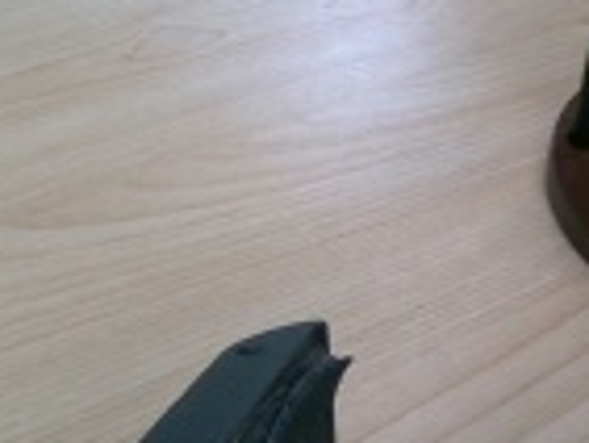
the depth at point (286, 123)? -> Maybe 28.4 cm.
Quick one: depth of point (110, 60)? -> Somewhere near 30.5 cm.
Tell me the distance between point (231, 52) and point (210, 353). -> Around 11.9 cm.
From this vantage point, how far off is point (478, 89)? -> It's roughly 29.6 cm from the lens.
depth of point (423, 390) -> Close to 21.5 cm.
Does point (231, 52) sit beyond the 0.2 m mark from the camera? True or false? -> True.
